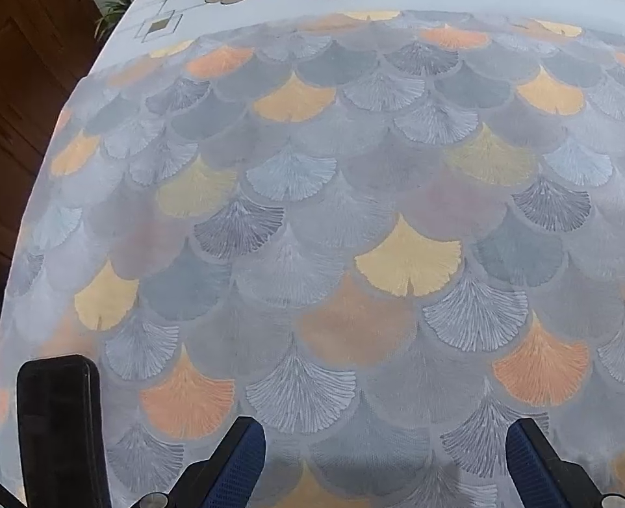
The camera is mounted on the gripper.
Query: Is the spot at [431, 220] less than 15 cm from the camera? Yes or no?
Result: no
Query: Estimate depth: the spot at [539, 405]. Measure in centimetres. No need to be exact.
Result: 17 cm
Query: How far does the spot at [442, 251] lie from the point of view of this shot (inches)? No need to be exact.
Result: 8 in
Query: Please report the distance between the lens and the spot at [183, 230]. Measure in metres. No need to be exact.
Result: 0.24 m
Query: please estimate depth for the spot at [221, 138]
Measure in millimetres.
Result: 266 mm
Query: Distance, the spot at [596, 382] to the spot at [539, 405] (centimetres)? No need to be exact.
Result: 4 cm
